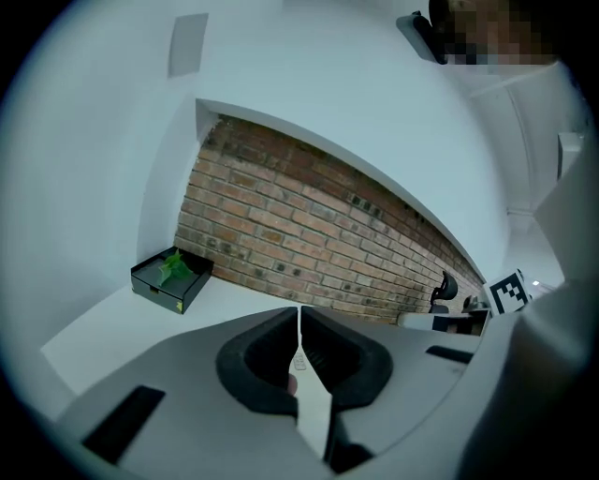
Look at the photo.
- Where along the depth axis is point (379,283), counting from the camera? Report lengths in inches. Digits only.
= 29.9
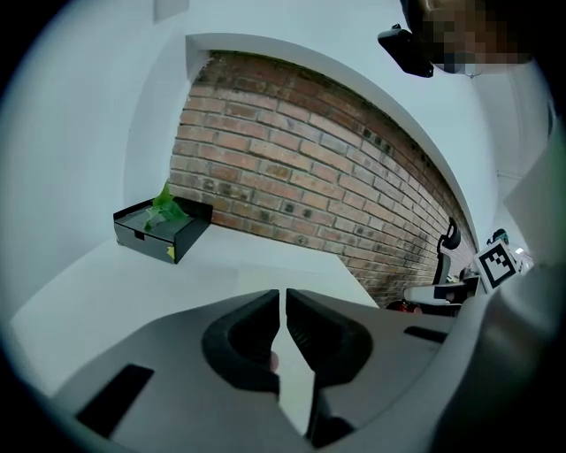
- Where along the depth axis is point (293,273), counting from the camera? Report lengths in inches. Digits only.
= 16.1
